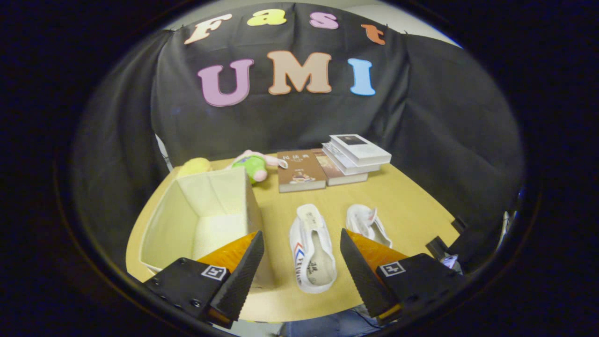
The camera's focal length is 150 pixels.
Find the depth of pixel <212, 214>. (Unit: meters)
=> Approx. 0.387 meters
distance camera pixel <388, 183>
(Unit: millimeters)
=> Approx. 550 millimeters
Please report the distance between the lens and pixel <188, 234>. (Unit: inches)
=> Approx. 11.1 inches
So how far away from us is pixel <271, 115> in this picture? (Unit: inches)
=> Approx. 31.1 inches
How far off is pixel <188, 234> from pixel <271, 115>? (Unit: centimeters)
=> Approx. 76.1 centimeters
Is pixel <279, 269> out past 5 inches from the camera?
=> Yes
